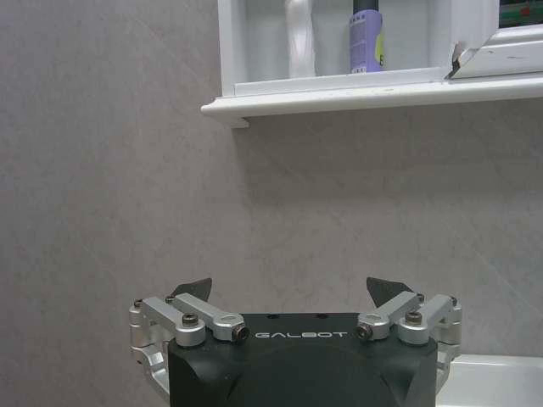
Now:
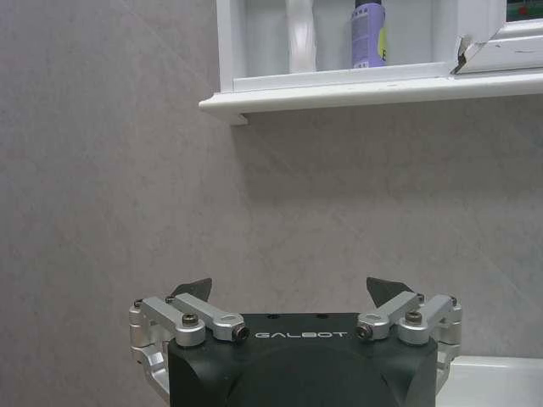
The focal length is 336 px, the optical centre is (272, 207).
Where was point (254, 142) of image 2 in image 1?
[255, 144]
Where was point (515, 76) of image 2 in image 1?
[508, 81]
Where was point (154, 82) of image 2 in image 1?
[158, 87]
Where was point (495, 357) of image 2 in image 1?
[491, 356]
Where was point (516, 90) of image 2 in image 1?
[509, 94]
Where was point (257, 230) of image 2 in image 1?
[258, 231]
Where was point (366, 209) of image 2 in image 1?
[364, 210]
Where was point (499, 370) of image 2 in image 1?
[495, 369]
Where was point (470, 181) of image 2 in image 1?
[467, 183]
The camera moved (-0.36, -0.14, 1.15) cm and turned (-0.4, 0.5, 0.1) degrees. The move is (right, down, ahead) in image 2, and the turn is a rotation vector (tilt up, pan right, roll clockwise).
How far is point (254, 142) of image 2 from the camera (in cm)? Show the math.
Match in image 1: (255, 144)
Lens distortion: small
Corrected for the turn = (255, 144) rotated by (0.4, -0.5, -0.1) degrees = (252, 142)
Disparity in x = 252 − 254 = -2 px, too small to triangulate
Estimated depth ≈ 52.4 cm
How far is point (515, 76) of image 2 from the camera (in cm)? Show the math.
Match in image 1: (508, 81)
Lens distortion: small
Corrected for the turn = (508, 81) rotated by (0.4, -0.5, -0.1) degrees = (504, 79)
Disparity in x = 504 − 515 = -11 px
Pixels from centre = 504 − 272 = 232 px
Depth = (focal length × move right − pixels from centre × move ahead) ÷ disparity = (336 × (-0.36) − 232 × 1.15) ÷ (-11) = (-120.96 − 266.8) ÷ (-11) = -387.76 ÷ (-11) = 35.3 cm
